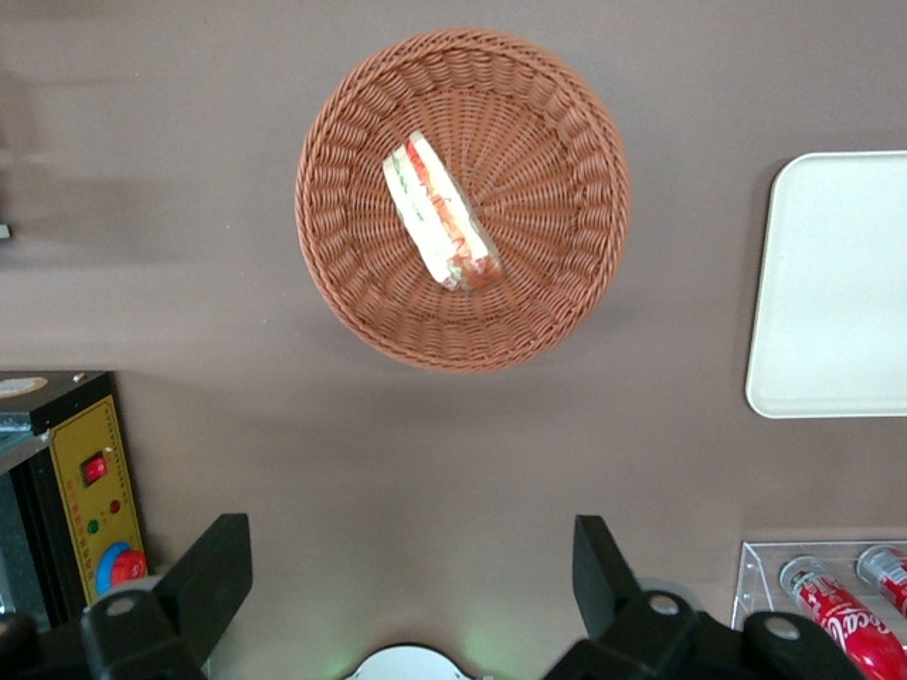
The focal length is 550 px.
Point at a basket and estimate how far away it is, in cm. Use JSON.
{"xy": [567, 269], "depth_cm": 52.2}
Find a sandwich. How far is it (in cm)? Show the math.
Position in the image: (440, 213)
Edge pixels: (408, 232), (463, 200)
Size in pixels = √((463 - 408)² + (232 - 200)²) = 64 px
Actual size ≈ 5.1 cm
Depth = focal length × actual size / size in pixels = 550 × 5.1 / 64 = 43.8 cm
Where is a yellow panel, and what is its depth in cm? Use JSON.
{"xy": [85, 496], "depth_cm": 53.7}
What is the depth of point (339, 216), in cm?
51.5
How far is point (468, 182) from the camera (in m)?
0.510
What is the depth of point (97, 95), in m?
0.508
